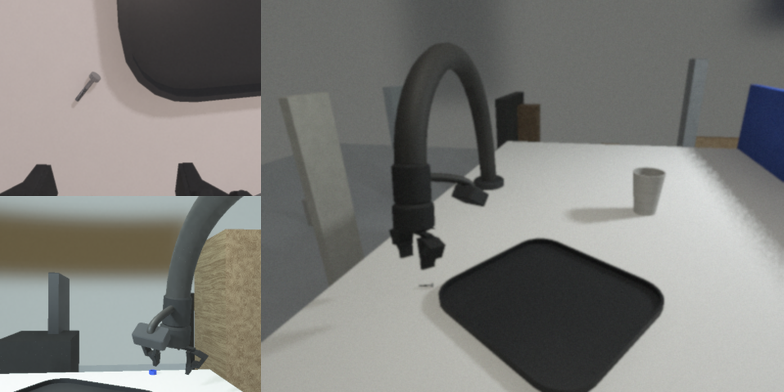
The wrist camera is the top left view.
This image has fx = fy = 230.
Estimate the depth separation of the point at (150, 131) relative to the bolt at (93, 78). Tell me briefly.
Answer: 1.8 inches, approximately.
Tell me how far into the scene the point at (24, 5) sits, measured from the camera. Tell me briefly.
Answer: 4.7 inches, roughly.
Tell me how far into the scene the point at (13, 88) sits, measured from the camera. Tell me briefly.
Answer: The depth is 5.8 inches.
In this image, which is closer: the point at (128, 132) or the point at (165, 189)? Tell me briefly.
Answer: The point at (128, 132), I think.
